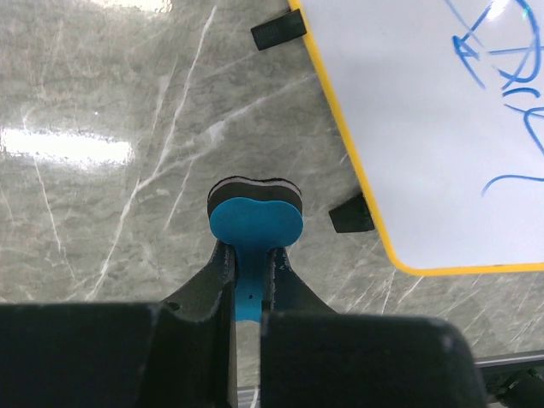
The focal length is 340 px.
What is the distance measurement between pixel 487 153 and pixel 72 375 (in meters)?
0.217

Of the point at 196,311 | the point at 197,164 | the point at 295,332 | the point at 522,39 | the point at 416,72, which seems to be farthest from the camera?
the point at 197,164

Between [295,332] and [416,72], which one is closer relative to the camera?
[295,332]

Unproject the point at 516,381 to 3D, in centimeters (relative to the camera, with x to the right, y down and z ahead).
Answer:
(34.7, 25.3, 47.1)

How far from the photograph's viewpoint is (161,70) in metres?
0.203

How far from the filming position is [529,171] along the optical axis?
0.186 m

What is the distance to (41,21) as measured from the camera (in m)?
0.178

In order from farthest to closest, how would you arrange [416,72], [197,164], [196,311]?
[197,164], [416,72], [196,311]

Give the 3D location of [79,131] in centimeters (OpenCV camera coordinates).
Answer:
(-11.9, -4.5, 20.6)

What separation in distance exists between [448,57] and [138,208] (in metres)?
0.212

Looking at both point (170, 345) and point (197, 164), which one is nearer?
point (170, 345)

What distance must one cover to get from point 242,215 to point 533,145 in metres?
0.165

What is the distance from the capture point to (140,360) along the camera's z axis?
0.033 meters

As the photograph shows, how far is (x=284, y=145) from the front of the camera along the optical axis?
0.244 meters

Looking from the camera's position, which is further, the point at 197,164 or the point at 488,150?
the point at 197,164

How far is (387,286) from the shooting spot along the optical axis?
33.8cm

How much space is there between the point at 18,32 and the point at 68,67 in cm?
2.7

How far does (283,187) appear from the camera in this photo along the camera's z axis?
0.128 meters

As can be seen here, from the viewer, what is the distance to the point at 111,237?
0.240m

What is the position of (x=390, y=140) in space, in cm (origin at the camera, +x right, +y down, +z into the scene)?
(7.4, -4.0, 20.9)

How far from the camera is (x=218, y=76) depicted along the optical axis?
0.213 meters

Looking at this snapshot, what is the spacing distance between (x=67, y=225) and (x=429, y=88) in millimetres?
245

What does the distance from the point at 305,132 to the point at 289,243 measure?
5.34 inches
